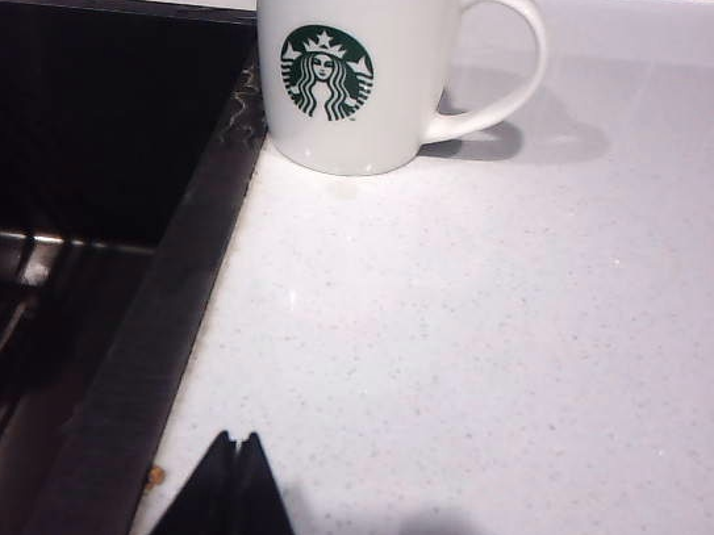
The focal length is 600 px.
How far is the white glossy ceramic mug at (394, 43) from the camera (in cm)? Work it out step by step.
Physical size ≈ 11.5 cm
Edges: (258, 43), (547, 43)
Size in pixels = 547 − 258 = 289 px
Distance = focal length × physical size / size in pixels = 600 × 11.5 / 289 = 23.9 cm
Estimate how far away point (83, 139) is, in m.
0.453
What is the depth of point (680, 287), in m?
0.221
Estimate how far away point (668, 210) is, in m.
0.256
